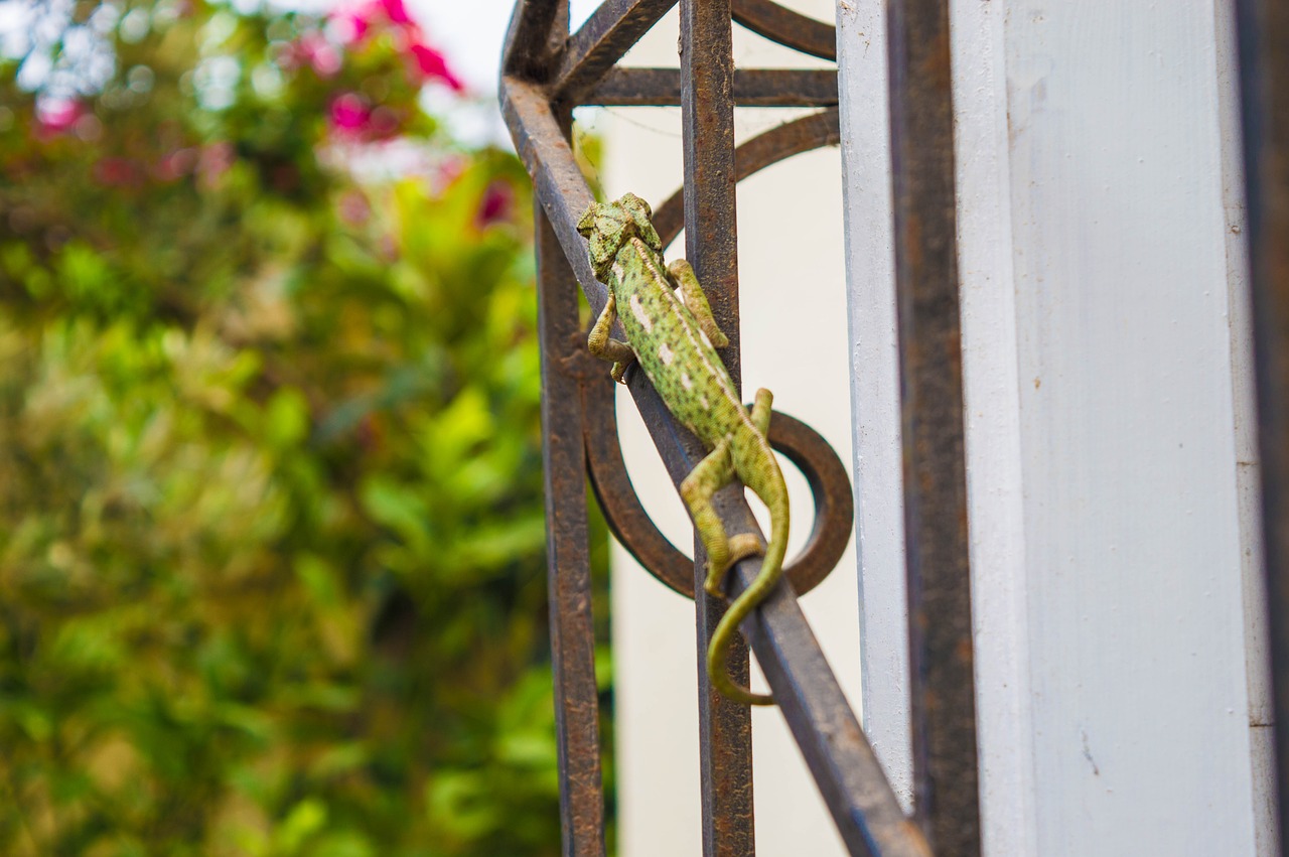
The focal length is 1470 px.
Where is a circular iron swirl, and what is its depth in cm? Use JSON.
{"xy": [673, 558], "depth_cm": 66.2}
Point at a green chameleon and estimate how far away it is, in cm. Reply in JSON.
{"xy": [690, 402], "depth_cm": 53.2}
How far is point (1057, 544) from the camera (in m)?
0.526
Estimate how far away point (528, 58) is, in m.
0.672
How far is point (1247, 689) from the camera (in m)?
0.528
